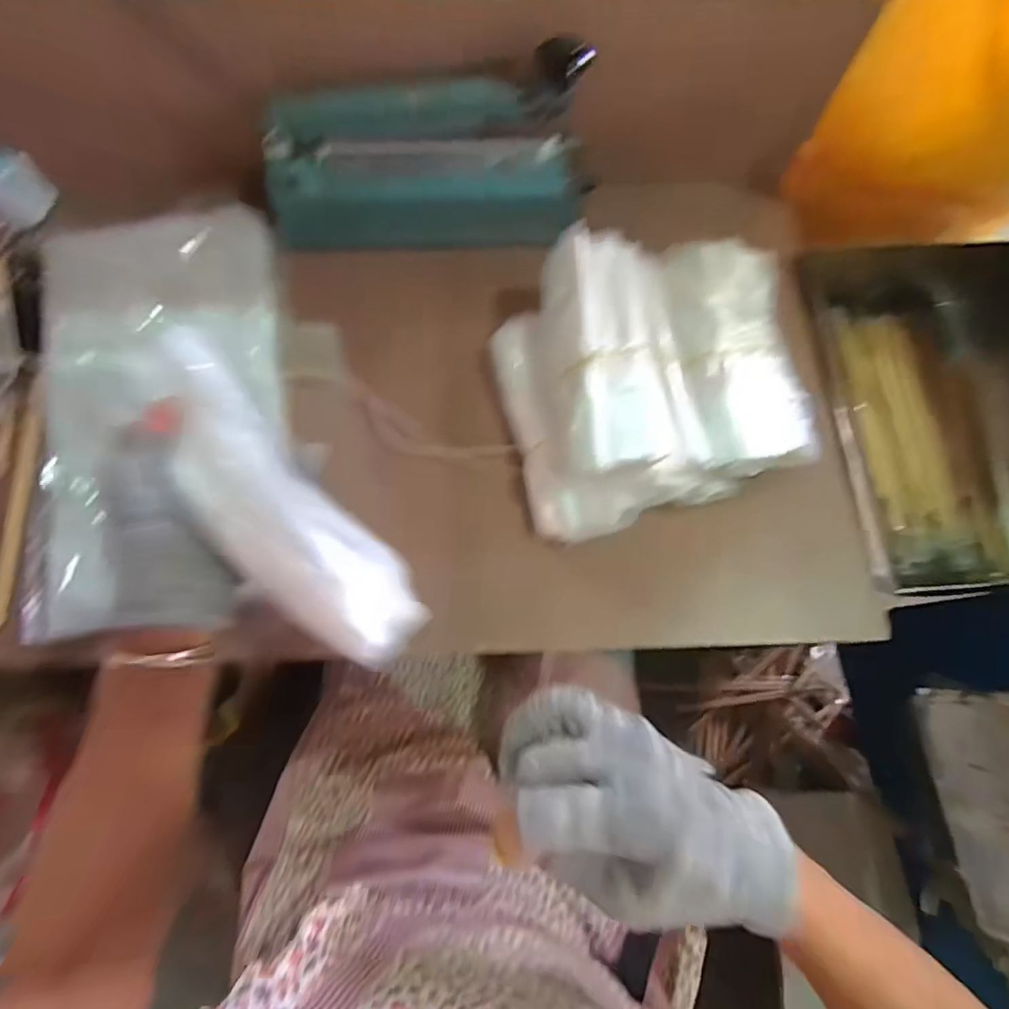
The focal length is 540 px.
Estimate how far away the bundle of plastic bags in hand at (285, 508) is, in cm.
28.5
